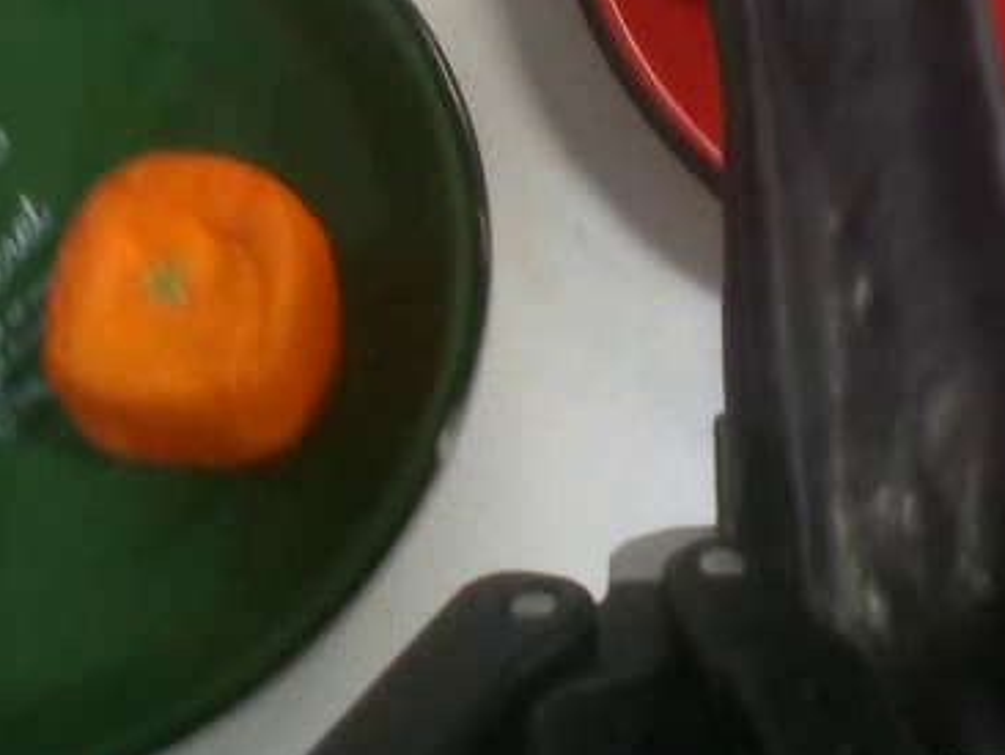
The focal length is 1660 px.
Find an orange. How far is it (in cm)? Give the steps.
Location: (190, 328)
Opposite edges: (183, 461), (205, 155)
Size in the image = √((205 − 183)² + (461 − 155)²) = 307 px
Physical size ≈ 6.4 cm
Depth = focal length × physical size ÷ size in the image = 1660 × 6.4 ÷ 307 = 34.6 cm
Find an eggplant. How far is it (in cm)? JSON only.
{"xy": [893, 341], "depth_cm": 16.5}
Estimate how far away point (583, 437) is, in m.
0.375
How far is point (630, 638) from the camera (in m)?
0.135
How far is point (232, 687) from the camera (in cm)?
32.4
